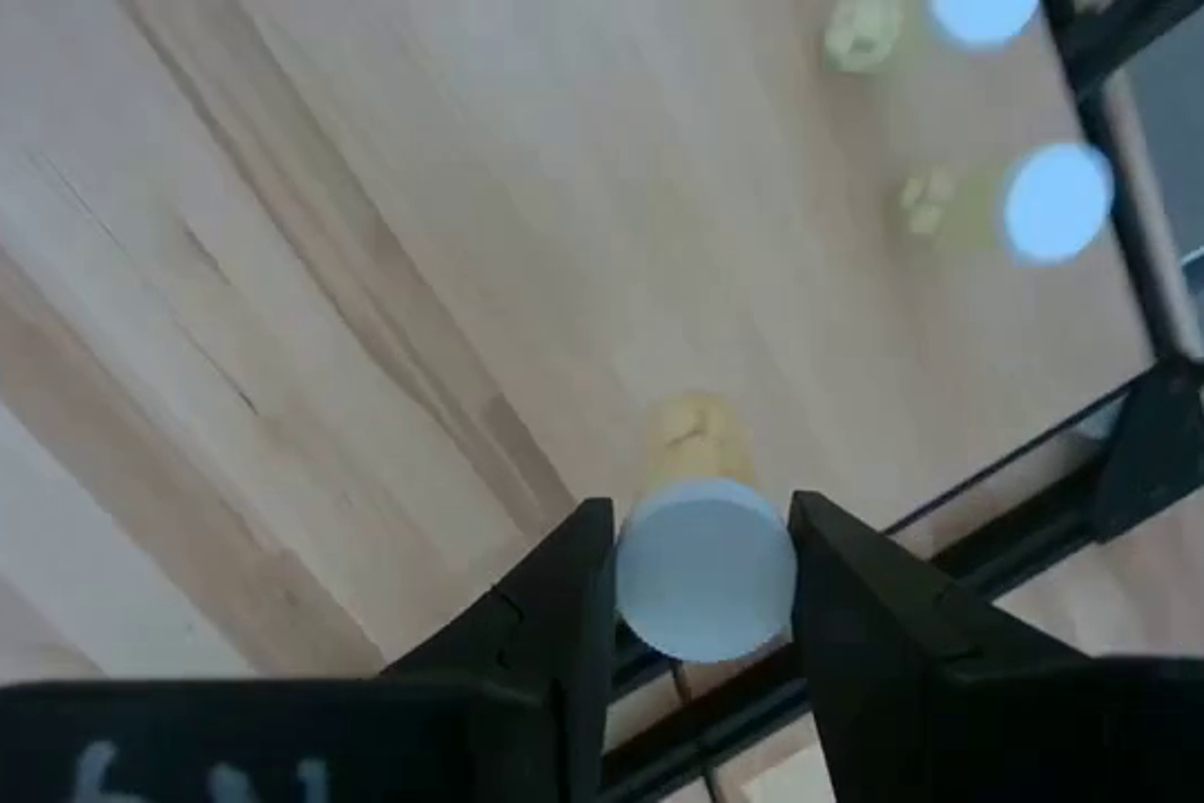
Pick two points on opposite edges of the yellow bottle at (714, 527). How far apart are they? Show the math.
Physical size ≈ 2.1 cm
Edges: (623, 527), (785, 527)
Apparent size = 785 - 623 = 162 px
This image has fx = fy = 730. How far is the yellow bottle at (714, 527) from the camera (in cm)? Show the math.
Depth = focal length · physical size / apparent size = 730 · 2.1 / 162 = 9.5 cm
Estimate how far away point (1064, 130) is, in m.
0.222
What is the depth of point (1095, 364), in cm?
24.6
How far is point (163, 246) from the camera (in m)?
0.237
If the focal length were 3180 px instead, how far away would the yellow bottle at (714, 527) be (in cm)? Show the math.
Depth = focal length · physical size / apparent size = 3180 · 2.1 / 162 = 41.2 cm
